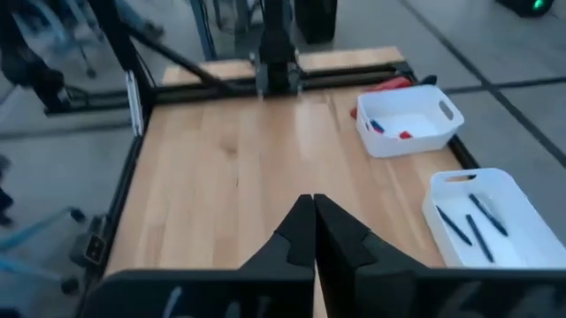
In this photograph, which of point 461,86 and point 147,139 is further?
point 461,86

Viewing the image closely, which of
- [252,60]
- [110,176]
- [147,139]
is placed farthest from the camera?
[110,176]

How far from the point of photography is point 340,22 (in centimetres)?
285.1

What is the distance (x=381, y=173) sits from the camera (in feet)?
2.003

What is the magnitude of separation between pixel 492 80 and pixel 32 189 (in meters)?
3.211

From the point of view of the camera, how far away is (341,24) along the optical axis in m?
2.826

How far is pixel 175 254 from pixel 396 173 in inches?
18.39

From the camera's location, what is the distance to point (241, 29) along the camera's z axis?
8.437 feet

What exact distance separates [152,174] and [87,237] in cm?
18.9

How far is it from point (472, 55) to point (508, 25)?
30.89 inches

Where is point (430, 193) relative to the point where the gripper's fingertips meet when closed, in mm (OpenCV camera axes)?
(247, 44, 388)

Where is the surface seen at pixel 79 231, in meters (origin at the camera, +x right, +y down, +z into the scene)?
(-1.036, 0.377, 1.446)

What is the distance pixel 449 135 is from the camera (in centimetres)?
61.0

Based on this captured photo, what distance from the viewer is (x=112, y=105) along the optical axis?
0.780 metres

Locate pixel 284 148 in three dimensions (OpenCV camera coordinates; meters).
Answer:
(0.004, -0.022, 0.672)

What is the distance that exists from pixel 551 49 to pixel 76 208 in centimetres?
370.7

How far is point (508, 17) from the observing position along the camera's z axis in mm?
2874

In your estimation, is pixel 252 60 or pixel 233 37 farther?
pixel 233 37

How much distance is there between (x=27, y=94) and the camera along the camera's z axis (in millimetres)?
2312

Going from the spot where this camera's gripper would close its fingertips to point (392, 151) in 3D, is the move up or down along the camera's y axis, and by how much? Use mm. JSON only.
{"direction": "up", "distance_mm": 33}

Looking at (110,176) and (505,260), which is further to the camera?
(110,176)

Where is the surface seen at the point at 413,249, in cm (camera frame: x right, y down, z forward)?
(22.9, 16.1, 50.0)

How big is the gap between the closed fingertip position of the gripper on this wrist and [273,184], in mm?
499

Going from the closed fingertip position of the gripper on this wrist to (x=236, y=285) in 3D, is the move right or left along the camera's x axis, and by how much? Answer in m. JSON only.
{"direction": "left", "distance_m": 0.016}

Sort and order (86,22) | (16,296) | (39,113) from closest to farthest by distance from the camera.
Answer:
(16,296)
(39,113)
(86,22)

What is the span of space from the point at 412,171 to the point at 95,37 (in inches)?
132.85

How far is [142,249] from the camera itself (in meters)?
0.522
